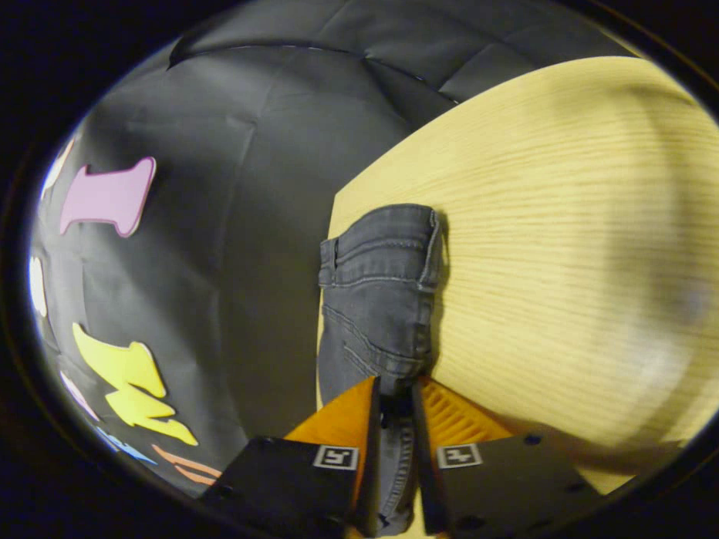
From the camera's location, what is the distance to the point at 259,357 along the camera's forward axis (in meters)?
0.418

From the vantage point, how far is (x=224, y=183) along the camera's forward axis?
1.272 ft

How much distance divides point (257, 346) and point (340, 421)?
388 millimetres

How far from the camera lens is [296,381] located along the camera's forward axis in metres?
0.453

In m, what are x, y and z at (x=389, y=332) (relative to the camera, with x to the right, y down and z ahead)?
(0.017, 0.041, 0.136)

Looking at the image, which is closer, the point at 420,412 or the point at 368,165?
the point at 420,412

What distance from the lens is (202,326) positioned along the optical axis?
36.9 cm

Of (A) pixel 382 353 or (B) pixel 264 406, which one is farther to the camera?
(B) pixel 264 406

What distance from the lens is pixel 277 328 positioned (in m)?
0.435

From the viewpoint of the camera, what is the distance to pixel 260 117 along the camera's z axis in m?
0.382

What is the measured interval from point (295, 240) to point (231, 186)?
0.573 feet

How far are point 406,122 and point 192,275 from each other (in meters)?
0.534

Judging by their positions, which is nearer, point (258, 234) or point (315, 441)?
point (315, 441)

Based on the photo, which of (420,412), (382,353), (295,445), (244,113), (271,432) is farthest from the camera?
(271,432)

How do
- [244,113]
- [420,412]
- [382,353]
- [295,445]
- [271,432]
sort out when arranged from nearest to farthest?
[295,445] → [420,412] → [382,353] → [244,113] → [271,432]

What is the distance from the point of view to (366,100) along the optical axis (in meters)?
0.404

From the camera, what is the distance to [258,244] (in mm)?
422

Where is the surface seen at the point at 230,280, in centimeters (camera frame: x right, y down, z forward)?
(-22.9, 1.9, 39.7)

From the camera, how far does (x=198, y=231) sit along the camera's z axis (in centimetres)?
37.0

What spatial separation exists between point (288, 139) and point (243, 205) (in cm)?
16.7

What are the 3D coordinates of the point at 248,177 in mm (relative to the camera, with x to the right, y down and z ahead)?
(-214, -193, 405)

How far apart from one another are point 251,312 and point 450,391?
0.392 meters

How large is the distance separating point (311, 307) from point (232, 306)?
151mm
